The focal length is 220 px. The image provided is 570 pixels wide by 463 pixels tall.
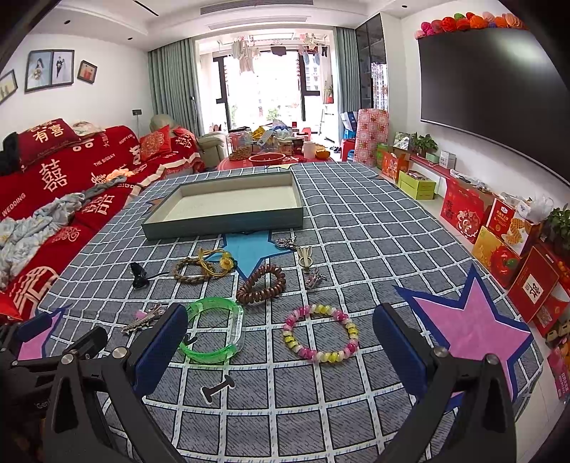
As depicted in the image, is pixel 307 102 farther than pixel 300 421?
Yes

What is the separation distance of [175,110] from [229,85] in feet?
5.581

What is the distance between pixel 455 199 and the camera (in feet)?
4.020

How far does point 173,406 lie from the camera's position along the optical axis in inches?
5.19

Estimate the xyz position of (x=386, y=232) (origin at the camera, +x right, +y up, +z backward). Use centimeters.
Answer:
(17.6, 1.8, -32.8)

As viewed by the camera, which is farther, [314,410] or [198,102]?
[198,102]

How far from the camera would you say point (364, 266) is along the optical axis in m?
0.266

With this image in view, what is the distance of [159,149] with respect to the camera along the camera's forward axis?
1948 millimetres

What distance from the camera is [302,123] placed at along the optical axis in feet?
14.353

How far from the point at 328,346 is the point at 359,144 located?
9.117ft

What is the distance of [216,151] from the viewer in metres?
2.520

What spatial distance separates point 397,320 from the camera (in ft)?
0.278

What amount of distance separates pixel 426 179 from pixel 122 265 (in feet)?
7.388

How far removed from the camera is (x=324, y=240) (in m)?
0.320

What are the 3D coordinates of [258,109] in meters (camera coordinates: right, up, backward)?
(-0.440, 2.931, -4.128)

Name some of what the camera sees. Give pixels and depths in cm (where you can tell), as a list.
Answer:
- tray [228,223]: 34.6 cm
- beaded bracelet [320,337]

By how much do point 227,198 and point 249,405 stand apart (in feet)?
1.369

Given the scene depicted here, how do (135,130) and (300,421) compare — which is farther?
(135,130)
